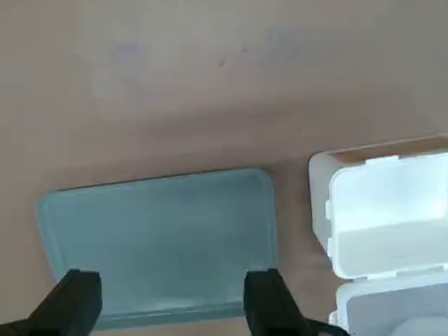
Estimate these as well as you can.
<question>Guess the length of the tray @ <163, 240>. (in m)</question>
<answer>0.358</answer>
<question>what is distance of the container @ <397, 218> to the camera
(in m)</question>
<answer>0.507</answer>
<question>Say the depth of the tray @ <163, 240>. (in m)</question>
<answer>0.519</answer>
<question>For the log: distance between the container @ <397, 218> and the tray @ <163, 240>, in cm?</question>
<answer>35.8</answer>
